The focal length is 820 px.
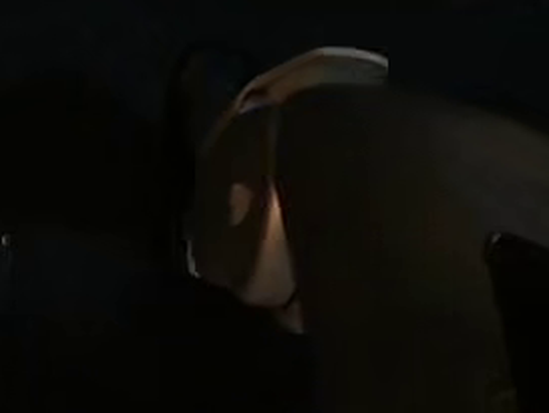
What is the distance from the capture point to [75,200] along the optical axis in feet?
2.043

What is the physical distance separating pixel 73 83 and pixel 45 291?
0.529 ft

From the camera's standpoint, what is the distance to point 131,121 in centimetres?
62.4

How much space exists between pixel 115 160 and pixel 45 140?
0.056m

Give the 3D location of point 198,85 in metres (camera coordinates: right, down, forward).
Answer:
(-0.057, -0.089, 0.600)

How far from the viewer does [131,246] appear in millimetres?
642

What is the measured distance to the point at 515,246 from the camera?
0.108 metres

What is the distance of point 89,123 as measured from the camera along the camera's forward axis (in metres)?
0.615

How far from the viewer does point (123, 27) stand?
60.7 centimetres

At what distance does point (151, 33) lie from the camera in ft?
2.014

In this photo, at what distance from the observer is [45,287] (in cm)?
62.6

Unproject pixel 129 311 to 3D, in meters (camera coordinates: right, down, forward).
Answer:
(-0.116, 0.083, 0.651)

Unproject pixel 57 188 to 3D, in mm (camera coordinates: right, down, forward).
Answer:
(-166, -14, 617)

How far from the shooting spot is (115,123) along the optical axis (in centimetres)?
62.0
